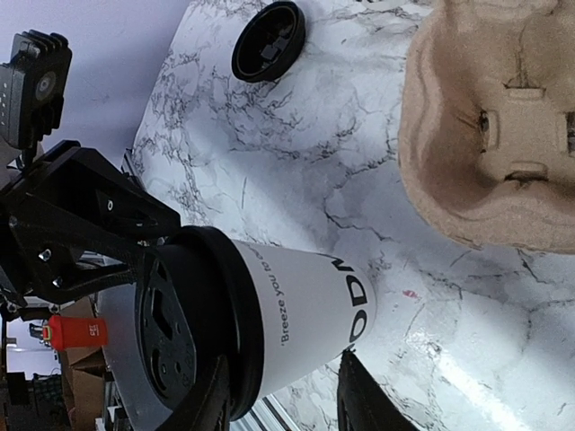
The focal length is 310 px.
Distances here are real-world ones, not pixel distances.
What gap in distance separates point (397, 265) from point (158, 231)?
0.470 ft

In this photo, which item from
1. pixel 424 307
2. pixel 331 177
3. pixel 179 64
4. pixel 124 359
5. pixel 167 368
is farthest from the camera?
pixel 124 359

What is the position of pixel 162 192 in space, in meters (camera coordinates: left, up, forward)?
(0.173, 0.030, 0.433)

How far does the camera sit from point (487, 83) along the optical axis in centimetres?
12.3

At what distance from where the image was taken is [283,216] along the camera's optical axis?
245mm

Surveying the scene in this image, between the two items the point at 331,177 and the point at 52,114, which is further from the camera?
the point at 331,177

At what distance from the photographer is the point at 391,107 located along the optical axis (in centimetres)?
18.3

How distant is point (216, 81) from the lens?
35.3cm

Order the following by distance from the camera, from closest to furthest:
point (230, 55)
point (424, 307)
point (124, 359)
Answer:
1. point (424, 307)
2. point (230, 55)
3. point (124, 359)

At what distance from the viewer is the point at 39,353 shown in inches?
111.55

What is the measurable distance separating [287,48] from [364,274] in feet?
0.619

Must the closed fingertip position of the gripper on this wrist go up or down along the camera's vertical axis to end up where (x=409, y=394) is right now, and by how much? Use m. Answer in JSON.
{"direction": "down", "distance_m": 0.056}

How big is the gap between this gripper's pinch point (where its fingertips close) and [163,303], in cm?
5.4

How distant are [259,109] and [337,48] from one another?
9.6 centimetres

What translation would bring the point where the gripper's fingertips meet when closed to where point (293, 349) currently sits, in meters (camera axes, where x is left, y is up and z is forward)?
(-0.004, -0.002, 0.021)

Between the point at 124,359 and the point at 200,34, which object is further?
the point at 124,359

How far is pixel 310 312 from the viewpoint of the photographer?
12.7cm

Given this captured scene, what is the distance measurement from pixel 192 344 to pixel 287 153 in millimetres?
184

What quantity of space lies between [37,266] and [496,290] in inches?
9.35

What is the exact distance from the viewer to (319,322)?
0.428 ft

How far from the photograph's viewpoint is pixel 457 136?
11.7 centimetres

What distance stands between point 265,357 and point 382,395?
4.7 centimetres

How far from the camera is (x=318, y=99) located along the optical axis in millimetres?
230

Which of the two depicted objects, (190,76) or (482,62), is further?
(190,76)

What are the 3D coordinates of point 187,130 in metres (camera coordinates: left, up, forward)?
(0.125, 0.111, 0.396)

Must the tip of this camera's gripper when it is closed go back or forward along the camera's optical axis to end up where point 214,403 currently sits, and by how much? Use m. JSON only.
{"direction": "back", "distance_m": 0.023}

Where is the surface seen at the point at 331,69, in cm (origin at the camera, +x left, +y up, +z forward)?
(-4.0, 11.2, 22.3)
